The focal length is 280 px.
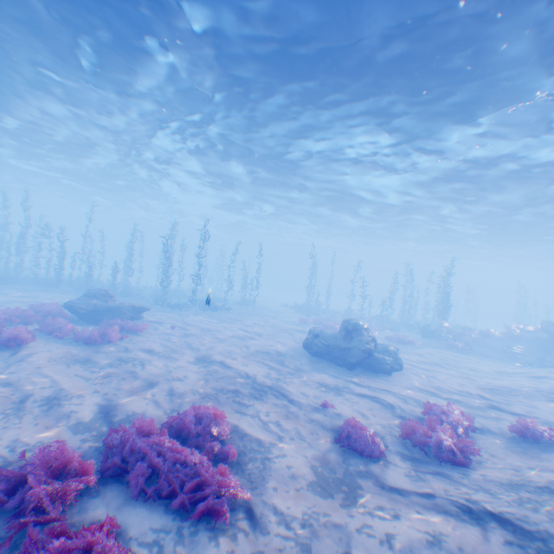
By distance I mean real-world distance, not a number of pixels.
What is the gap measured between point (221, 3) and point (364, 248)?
55.2 metres

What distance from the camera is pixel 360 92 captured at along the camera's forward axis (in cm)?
1248

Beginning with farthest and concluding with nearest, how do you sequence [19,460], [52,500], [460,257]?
[460,257]
[19,460]
[52,500]

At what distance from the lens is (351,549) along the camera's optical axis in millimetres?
4016

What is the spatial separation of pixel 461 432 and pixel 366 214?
27837 millimetres

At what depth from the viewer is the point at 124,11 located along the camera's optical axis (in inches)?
398

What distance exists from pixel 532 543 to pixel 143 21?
56.2 ft

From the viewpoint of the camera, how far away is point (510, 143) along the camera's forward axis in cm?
1467

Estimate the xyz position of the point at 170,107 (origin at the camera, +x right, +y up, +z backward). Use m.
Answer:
(-6.12, 9.76, -15.98)

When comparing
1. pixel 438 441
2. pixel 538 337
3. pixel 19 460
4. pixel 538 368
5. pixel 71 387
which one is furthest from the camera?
pixel 538 337

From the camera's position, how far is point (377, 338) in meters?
23.3

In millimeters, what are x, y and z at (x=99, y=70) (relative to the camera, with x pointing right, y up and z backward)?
(-8735, 10137, -13602)

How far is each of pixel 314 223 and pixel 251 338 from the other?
28.5m

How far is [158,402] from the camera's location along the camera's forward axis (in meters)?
7.70

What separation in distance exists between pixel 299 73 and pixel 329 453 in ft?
45.7

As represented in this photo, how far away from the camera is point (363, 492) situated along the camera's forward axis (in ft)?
17.4

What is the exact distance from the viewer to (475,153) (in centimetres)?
1616

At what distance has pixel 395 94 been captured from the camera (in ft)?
40.4

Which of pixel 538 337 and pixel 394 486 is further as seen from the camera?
pixel 538 337

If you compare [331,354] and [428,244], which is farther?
[428,244]

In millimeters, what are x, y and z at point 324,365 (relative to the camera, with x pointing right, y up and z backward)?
(2290, -4307, -13445)

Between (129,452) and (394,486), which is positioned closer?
(129,452)

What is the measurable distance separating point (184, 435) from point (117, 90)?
1759 centimetres
